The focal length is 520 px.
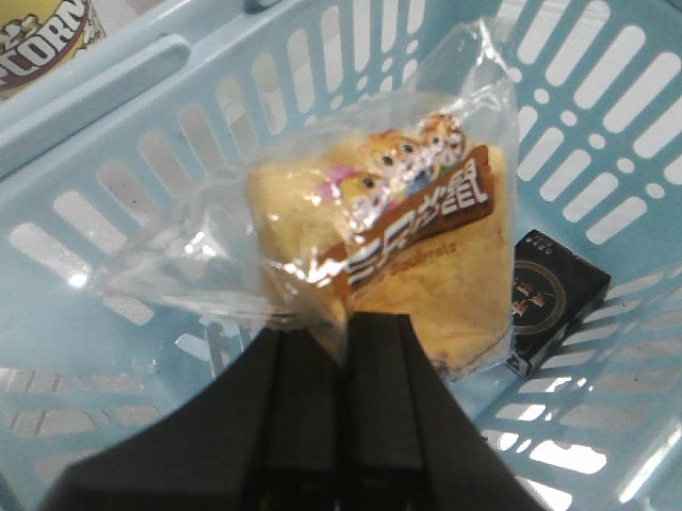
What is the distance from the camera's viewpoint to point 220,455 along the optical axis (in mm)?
68

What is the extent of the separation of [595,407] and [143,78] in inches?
8.19

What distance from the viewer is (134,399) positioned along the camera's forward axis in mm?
270

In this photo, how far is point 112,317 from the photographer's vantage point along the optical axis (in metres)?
0.273

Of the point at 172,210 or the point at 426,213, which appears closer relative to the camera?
the point at 426,213

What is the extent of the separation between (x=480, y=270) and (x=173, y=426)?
95mm

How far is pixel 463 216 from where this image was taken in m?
0.133

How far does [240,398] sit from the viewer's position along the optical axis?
8.1 centimetres

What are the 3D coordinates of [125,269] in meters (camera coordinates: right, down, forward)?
(-0.097, 0.017, 0.234)

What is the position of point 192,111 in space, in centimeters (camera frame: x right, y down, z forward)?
(-6.1, -4.9, 21.3)

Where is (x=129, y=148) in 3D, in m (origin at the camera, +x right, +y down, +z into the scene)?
(-0.082, -0.032, 0.204)

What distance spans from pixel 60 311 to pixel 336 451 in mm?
196

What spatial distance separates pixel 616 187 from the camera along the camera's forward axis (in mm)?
286

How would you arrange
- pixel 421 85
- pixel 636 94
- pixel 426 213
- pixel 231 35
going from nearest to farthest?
1. pixel 426 213
2. pixel 421 85
3. pixel 231 35
4. pixel 636 94

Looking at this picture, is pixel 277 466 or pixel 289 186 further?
pixel 289 186

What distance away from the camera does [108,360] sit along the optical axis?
267 mm

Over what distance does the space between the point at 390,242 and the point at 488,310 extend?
5.3cm

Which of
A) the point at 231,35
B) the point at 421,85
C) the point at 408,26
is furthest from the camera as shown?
the point at 408,26

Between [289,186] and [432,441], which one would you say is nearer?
[432,441]

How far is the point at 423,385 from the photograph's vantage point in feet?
0.290

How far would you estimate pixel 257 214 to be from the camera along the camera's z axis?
0.356ft

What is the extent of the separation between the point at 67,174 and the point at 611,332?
0.822ft

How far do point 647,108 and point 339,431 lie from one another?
23.6cm
